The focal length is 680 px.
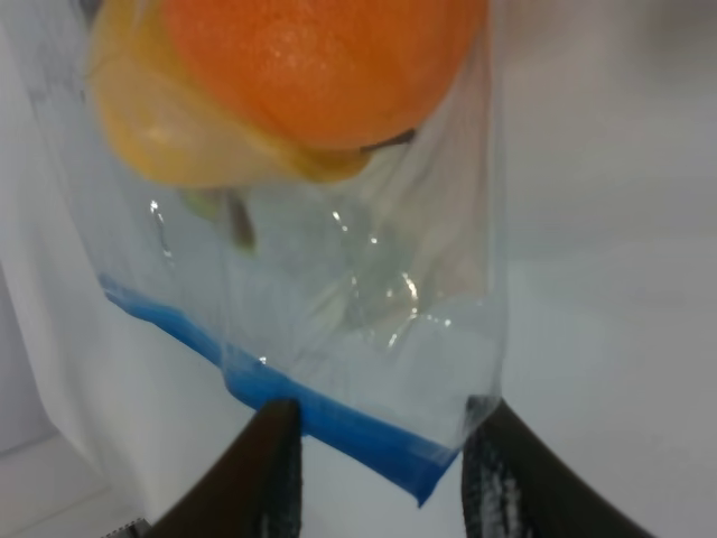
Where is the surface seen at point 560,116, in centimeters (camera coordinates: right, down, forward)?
(5.1, -4.0, 17.7)

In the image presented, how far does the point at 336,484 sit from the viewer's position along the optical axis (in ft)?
0.305

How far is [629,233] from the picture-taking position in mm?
172

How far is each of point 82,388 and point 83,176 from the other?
24.4 cm

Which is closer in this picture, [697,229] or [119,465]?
[697,229]

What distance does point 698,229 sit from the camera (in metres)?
0.159

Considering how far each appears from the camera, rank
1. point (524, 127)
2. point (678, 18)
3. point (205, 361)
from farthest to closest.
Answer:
point (205, 361) > point (524, 127) > point (678, 18)

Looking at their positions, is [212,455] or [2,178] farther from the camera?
[2,178]

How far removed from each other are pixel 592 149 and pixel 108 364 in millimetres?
455

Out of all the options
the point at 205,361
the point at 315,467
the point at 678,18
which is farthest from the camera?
the point at 205,361

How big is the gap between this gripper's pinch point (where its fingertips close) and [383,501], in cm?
18.8

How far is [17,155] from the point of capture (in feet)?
1.821

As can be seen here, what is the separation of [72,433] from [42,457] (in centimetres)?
77.9

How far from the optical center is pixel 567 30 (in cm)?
16.9

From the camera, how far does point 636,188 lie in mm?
167

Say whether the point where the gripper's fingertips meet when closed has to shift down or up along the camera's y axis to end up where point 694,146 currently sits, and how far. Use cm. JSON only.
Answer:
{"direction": "up", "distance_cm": 5.8}

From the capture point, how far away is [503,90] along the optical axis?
0.616 feet

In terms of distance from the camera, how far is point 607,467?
199 millimetres

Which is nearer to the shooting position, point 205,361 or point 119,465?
point 205,361

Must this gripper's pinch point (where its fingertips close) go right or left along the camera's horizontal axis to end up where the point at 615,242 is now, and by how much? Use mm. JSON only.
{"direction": "right", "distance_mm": 63}

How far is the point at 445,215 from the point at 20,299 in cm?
61.2

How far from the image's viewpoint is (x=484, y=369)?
0.220m

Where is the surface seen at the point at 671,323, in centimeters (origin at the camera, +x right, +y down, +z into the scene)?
(7.7, 1.3, 17.1)

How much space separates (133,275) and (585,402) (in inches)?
11.96

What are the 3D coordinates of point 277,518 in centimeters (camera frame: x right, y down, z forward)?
(-1.0, 3.0, 8.3)

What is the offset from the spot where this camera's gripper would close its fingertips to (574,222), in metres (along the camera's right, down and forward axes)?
(0.054, -0.043, 0.063)

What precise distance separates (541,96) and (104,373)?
46.4 centimetres
